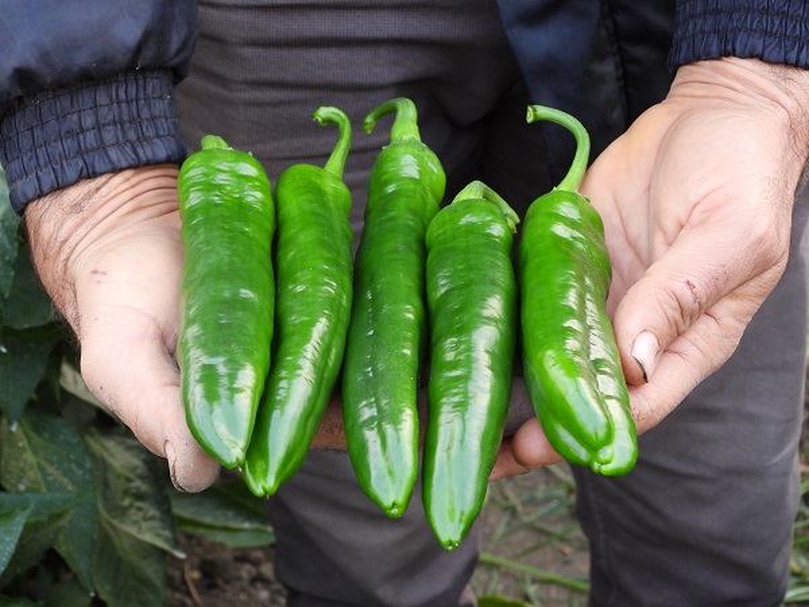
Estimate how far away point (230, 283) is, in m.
0.765
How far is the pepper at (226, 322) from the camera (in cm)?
78.5
